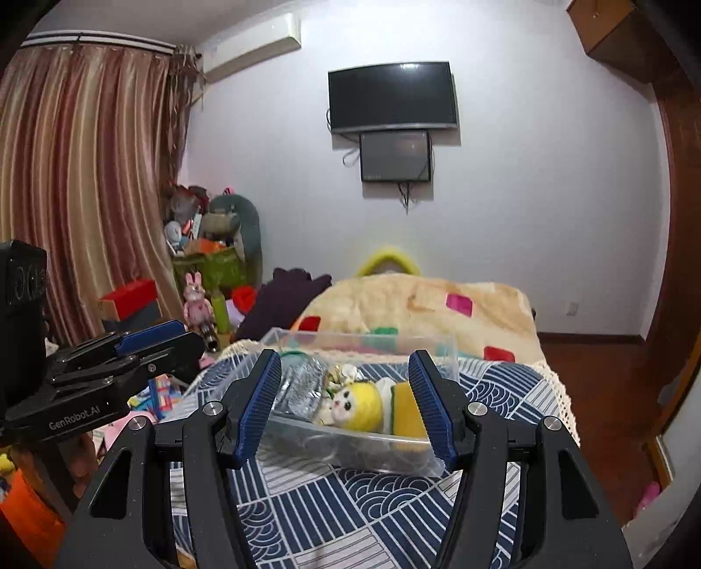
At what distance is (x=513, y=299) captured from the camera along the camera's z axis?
75.7 cm

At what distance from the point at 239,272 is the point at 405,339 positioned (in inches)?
63.18

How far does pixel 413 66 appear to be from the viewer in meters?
1.10

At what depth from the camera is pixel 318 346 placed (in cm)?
37.6

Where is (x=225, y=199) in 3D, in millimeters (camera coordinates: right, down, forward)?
(-849, -655, 1752)

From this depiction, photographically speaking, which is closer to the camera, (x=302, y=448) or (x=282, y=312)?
(x=302, y=448)

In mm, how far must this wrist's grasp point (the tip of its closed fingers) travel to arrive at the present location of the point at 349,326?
616

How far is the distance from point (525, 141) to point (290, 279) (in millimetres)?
1480

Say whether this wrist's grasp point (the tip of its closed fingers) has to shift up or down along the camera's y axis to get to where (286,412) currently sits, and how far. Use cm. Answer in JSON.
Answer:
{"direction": "down", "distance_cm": 7.9}

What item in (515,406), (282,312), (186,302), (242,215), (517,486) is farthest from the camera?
(242,215)

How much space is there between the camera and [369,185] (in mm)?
1521

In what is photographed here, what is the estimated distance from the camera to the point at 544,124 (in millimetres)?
1012

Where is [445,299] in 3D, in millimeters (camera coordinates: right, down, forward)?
(313, 28, 786)

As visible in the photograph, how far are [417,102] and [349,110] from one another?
39.2 cm

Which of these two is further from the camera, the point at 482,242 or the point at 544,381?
the point at 482,242

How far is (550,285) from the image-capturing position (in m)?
1.33

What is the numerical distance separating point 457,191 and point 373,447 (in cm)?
148.8

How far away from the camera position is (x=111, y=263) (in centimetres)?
128.3

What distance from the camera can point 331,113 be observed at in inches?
53.72

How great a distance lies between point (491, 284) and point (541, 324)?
1.02 m

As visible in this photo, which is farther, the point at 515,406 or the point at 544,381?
the point at 544,381

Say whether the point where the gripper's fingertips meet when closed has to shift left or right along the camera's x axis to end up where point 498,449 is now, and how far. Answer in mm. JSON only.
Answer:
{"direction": "right", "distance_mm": 42}

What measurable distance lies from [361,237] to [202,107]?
175.6cm

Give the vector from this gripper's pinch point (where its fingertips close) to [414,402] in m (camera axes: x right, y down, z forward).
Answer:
(0.060, 0.059, 0.084)

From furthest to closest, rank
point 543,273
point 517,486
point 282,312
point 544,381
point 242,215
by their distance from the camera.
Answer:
1. point 242,215
2. point 543,273
3. point 282,312
4. point 544,381
5. point 517,486

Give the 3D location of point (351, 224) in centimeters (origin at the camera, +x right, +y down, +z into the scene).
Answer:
(5.0, -40.8, 164.0)

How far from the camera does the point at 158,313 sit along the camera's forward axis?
3.408 feet
